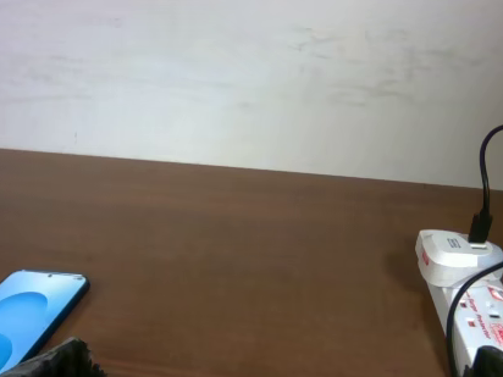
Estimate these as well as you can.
Operator: To get to the phone at column 3, row 330 in this view, which way must the white adapter at column 491, row 323 slide, left or right?
Robot: left
Operator: Does pushing the gripper 100 mm ahead make its fingertips overshoot the white adapter at column 491, row 323? Return a boolean.
Robot: false
